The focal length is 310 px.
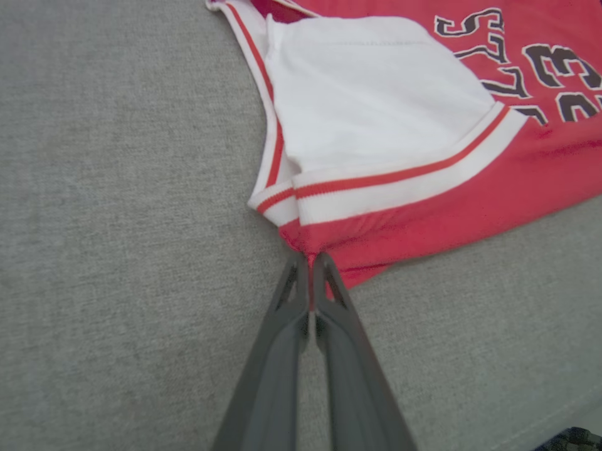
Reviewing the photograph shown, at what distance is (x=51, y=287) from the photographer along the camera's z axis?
0.105 m

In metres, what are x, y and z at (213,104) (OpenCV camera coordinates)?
(-0.041, -0.056, 0.148)

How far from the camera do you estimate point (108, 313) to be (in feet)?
0.349

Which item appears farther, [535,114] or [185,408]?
[535,114]

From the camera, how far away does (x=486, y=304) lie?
14.0cm

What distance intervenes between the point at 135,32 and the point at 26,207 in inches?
4.06

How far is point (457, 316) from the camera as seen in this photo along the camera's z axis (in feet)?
0.440

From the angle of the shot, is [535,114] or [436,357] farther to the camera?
[535,114]

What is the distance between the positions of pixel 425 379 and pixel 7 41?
0.240 meters

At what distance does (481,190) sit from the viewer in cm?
15.1

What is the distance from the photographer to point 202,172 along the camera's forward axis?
13.2 centimetres

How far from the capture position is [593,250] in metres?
0.172

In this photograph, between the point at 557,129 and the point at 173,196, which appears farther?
the point at 557,129

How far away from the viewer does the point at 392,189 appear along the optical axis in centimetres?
11.7

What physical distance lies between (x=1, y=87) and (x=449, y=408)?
230mm

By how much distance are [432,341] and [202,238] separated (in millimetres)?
105

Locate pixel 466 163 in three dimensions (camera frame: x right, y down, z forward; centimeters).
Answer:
(7.8, -2.9, 14.1)

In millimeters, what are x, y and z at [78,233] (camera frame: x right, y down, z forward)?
(-80, 3, 113)

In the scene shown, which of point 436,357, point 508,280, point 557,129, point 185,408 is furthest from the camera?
point 557,129

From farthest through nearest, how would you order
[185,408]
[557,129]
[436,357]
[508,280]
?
[557,129] > [508,280] > [436,357] > [185,408]

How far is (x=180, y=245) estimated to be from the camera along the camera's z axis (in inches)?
4.70

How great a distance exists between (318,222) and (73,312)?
89 mm

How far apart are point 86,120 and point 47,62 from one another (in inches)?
1.58
